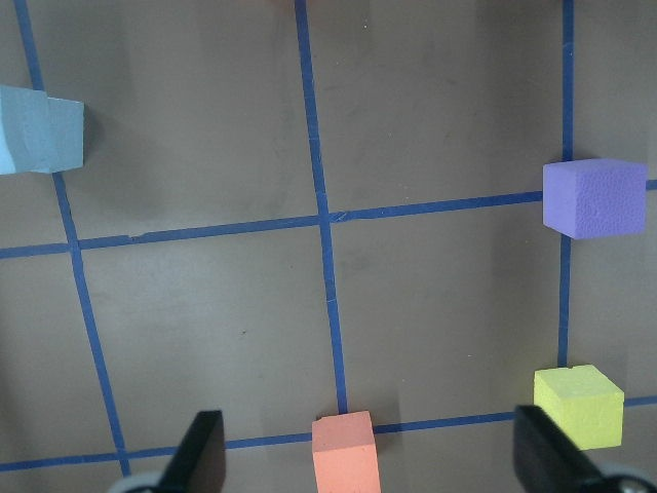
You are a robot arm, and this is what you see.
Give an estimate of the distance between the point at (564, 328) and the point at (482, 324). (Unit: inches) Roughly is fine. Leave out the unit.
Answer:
3
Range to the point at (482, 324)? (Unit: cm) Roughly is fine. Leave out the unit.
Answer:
49
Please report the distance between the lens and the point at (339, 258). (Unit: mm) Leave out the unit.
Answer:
473
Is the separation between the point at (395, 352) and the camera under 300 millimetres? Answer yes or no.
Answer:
No.
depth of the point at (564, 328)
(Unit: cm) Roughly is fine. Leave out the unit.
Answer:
50
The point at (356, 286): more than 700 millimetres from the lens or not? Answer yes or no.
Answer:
No.
